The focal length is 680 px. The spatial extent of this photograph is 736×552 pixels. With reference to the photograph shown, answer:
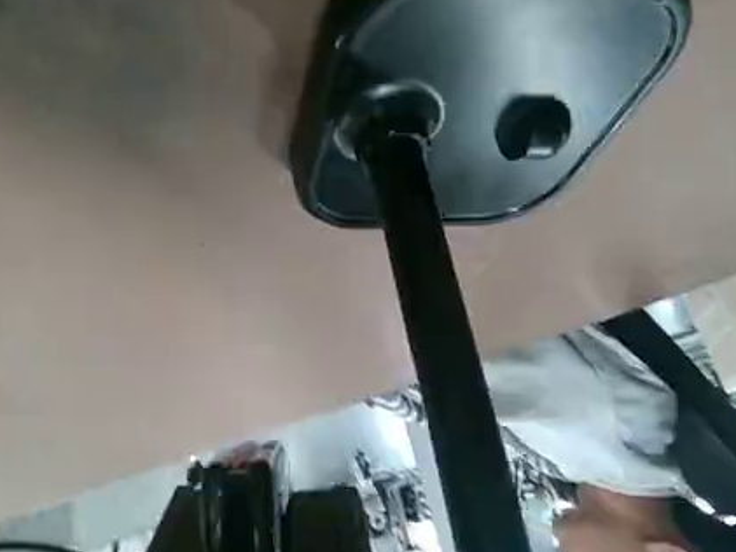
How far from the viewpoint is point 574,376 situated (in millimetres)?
723

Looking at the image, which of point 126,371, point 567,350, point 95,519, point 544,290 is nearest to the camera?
point 126,371

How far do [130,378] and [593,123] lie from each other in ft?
1.077

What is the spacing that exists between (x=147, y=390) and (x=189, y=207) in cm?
23.9

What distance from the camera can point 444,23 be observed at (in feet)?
0.667

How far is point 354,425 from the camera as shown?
3606mm

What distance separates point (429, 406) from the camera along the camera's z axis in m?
0.196

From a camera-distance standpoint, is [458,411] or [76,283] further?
[76,283]

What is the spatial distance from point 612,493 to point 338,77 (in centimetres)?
76.9

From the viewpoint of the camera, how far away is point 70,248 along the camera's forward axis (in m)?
0.284

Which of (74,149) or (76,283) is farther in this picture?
(76,283)

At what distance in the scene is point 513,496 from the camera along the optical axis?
7.12 inches

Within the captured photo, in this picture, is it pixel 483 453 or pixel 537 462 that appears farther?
pixel 537 462

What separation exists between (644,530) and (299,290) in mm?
618

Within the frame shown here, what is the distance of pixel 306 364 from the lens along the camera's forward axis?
0.508m

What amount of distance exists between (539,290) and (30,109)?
0.365 meters

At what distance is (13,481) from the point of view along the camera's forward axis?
2.010 ft

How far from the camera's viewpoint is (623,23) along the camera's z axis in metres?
0.221

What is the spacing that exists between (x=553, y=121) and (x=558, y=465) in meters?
0.597

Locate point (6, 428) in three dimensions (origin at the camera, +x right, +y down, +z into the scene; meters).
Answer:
(-0.268, 0.113, 0.472)

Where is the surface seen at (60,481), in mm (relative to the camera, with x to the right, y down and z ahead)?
(-315, 210, 656)

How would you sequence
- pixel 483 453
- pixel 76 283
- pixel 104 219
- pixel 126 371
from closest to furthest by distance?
1. pixel 483 453
2. pixel 104 219
3. pixel 76 283
4. pixel 126 371

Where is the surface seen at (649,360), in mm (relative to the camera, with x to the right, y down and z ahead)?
(298, 91, 743)
